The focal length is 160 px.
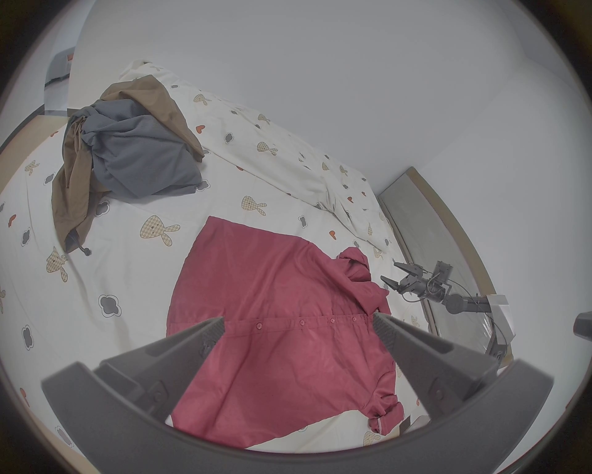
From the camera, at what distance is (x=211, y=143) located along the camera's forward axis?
51.5cm

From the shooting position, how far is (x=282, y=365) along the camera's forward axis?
0.863ft

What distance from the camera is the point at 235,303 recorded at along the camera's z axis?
11.11 inches

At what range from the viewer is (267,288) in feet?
1.102

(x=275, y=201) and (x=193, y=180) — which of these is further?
(x=275, y=201)

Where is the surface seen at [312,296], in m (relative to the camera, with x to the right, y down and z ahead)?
(0.041, 0.147, 0.391)

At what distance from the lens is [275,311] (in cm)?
32.0

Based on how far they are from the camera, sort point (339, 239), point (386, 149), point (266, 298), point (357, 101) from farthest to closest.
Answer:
point (386, 149) > point (357, 101) > point (339, 239) > point (266, 298)

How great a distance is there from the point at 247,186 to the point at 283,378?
527 millimetres

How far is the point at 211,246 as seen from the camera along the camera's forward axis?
32.1 centimetres

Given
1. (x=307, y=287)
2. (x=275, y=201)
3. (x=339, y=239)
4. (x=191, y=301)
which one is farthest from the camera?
(x=339, y=239)

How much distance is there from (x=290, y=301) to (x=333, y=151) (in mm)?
1030

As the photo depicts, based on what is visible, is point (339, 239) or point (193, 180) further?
point (339, 239)

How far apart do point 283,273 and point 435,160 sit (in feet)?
5.258

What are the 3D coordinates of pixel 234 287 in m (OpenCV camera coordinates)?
(-0.123, 0.098, 0.301)

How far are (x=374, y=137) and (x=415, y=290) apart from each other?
40.23 inches

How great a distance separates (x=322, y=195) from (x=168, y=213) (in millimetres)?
533

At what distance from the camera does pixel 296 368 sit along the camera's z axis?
27.1cm

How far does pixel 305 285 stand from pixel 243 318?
17.7 cm

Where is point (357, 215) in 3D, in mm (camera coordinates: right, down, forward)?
(278, -104, 695)

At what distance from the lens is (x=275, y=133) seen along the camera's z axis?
0.755m

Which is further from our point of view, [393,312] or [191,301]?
[393,312]

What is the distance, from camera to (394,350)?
0.219ft
